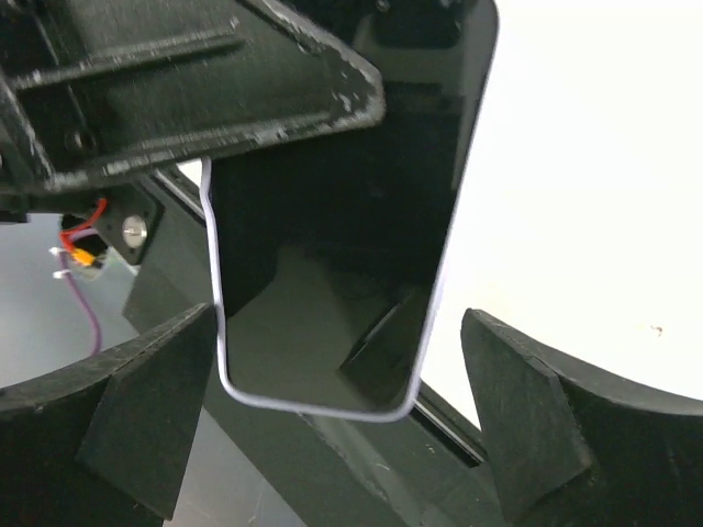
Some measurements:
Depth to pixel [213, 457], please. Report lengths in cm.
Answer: Looks like 37.5 cm.
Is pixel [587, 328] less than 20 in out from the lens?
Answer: Yes
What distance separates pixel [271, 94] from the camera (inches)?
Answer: Somewhere near 3.5 in.
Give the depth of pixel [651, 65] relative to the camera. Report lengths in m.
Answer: Approximately 0.207 m.
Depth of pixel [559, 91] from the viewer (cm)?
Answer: I'd estimate 22.7 cm.
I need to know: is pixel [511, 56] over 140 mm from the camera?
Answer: Yes
